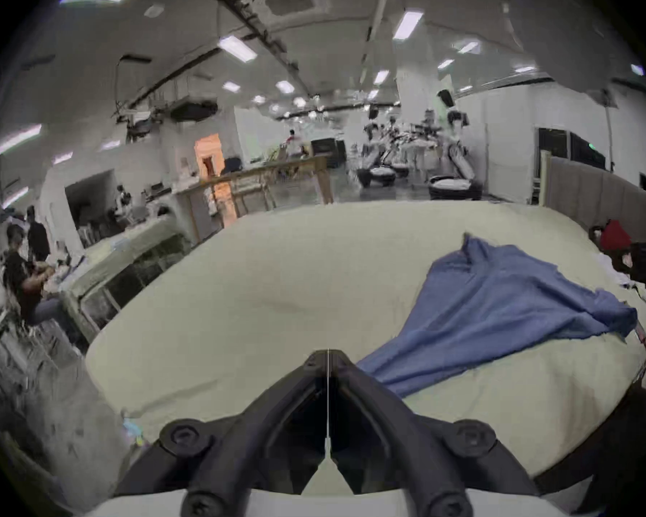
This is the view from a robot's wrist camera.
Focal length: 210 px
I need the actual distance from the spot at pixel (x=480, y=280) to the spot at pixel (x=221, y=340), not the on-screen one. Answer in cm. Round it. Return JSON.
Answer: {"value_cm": 54}
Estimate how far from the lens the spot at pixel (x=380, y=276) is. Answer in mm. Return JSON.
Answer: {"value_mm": 450}
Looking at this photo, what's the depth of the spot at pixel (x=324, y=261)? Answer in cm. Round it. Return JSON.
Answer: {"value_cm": 55}
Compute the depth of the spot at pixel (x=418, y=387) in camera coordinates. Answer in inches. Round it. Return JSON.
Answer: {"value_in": 8}
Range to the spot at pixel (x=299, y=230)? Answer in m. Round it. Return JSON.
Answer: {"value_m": 0.81}
